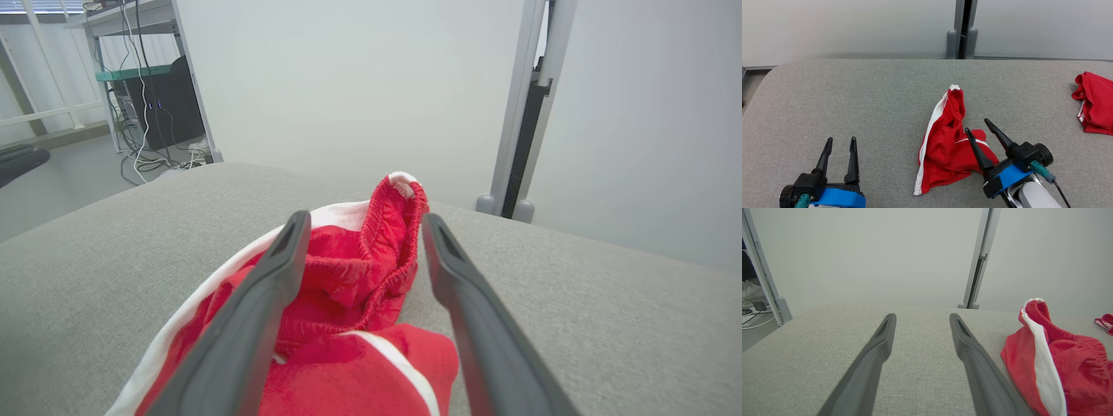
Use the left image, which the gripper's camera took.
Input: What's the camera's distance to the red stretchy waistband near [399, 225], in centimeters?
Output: Approximately 21.1 cm
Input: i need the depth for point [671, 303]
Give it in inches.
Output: Approximately 9.2 in
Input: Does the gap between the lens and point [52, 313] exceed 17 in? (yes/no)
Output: No
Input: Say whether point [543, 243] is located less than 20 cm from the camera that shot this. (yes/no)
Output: No
